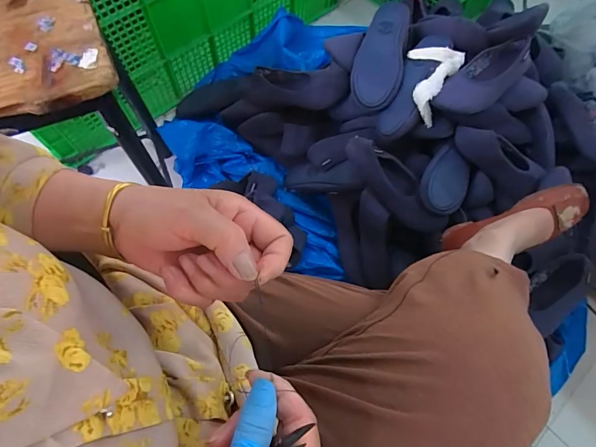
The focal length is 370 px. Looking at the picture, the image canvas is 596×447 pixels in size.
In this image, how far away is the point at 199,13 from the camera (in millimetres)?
938

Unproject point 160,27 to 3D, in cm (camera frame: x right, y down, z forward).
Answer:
(-32.5, -46.4, 90.3)

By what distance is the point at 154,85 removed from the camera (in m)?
1.02

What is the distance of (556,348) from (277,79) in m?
0.85

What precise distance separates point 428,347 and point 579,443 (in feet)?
2.60

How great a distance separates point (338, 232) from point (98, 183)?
2.239 ft

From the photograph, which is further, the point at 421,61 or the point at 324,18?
the point at 324,18

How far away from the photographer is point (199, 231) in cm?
23.1

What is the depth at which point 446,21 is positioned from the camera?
2.636ft

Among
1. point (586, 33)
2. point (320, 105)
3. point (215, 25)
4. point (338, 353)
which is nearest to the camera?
point (338, 353)

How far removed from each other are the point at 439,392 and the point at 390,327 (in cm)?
6.9

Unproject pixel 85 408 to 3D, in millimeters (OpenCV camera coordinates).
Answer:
(-104, 91, 184)

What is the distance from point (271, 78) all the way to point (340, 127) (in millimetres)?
219

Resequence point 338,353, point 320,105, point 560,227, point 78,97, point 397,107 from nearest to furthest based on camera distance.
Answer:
point 338,353, point 78,97, point 560,227, point 397,107, point 320,105

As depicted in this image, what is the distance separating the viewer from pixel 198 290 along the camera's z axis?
0.25 meters

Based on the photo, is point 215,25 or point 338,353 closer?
point 338,353

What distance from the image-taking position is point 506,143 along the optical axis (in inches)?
31.30

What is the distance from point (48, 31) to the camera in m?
0.49

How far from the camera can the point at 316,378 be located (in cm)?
30.5

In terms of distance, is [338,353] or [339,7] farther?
[339,7]

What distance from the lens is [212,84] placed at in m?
1.05

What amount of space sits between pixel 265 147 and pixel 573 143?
0.74 m

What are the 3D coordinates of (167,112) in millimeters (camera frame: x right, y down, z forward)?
(-374, -317, 1090)
